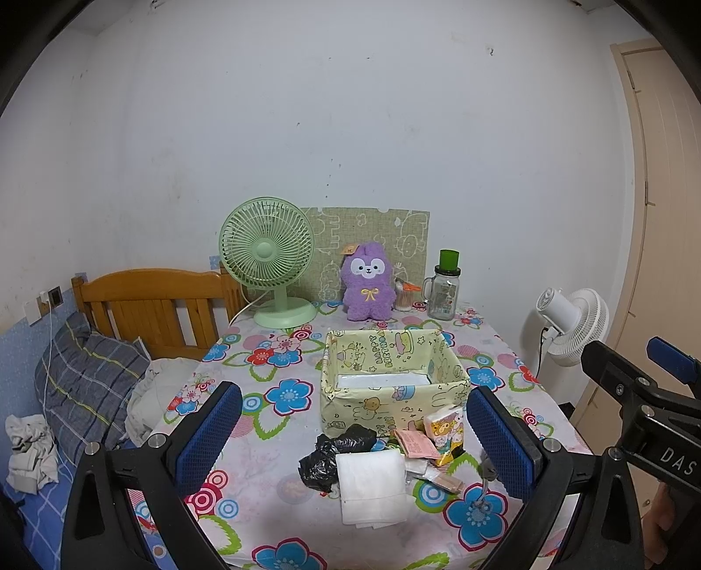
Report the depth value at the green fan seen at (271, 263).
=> 55.5 cm.
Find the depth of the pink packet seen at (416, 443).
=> 28.4 cm.
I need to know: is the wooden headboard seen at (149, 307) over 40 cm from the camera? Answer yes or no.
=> Yes.
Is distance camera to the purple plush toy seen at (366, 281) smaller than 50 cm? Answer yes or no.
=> No.
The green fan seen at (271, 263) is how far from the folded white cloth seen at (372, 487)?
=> 46.7 cm.
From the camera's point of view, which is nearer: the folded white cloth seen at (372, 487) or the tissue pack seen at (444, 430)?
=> The folded white cloth.
